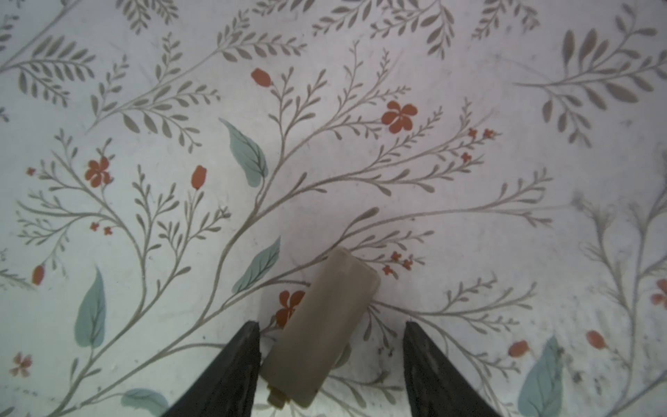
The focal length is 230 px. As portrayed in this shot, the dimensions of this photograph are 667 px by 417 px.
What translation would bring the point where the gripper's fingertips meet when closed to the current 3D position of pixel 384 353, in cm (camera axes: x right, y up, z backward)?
(2.4, -0.9, -0.4)

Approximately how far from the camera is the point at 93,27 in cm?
11.1

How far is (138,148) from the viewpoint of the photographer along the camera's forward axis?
0.107 m

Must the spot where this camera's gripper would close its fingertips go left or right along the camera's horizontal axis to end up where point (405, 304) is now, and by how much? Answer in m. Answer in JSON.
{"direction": "right", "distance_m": 0.033}

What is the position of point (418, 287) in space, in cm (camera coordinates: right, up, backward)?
(3.7, -3.3, -9.9)

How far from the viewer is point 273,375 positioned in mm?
93

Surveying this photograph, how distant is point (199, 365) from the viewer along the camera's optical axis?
101 millimetres

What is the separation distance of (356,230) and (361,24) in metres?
0.087

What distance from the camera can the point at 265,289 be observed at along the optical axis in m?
0.101

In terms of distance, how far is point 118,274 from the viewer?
105 millimetres

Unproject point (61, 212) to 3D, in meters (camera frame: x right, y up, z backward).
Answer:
(-0.124, -0.004, -0.107)

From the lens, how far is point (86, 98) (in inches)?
4.30

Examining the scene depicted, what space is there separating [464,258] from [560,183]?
50 millimetres

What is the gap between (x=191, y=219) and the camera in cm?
10.4

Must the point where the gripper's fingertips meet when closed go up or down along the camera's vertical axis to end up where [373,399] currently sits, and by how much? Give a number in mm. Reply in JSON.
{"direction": "down", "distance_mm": 26}

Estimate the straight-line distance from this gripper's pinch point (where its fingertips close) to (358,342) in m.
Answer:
0.014

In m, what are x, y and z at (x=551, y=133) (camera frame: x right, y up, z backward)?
(0.094, 0.027, -0.099)

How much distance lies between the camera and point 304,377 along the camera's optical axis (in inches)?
3.67

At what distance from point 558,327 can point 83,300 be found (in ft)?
0.673

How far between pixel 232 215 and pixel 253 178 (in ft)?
0.059

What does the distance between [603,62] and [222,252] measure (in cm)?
18.1

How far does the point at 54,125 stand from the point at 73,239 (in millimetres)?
51
